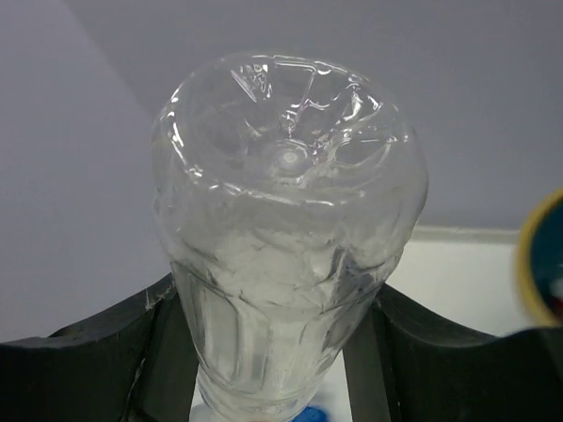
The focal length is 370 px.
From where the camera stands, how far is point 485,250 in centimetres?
66.5

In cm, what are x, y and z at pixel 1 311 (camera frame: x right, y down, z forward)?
(-50.7, 18.1, 67.1)

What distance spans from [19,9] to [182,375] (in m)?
0.705

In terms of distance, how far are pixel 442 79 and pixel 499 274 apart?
0.340 metres

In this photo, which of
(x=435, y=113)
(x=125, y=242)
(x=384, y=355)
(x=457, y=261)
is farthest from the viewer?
(x=125, y=242)

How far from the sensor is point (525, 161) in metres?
0.549

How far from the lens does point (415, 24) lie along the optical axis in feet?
1.568

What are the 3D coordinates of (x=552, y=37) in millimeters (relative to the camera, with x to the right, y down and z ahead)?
(320, -206, 432)

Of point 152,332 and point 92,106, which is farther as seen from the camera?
point 92,106

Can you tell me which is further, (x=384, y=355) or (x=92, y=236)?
(x=92, y=236)

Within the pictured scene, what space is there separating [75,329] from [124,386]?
0.058 feet

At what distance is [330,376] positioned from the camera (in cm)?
60.2

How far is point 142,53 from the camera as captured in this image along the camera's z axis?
646 mm

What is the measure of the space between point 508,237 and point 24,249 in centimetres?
89.7

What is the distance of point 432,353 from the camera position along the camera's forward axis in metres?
0.052

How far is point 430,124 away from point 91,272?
2.436 feet

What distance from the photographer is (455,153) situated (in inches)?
22.96

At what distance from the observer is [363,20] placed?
0.497 metres

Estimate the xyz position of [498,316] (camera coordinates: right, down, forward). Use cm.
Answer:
(33.5, 16.4, 56.5)

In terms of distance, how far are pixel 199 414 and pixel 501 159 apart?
2.135 feet

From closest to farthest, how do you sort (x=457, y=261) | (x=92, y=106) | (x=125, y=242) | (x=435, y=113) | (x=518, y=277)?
1. (x=518, y=277)
2. (x=435, y=113)
3. (x=457, y=261)
4. (x=92, y=106)
5. (x=125, y=242)

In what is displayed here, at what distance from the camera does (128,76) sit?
696mm

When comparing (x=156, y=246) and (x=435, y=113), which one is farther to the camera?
(x=156, y=246)
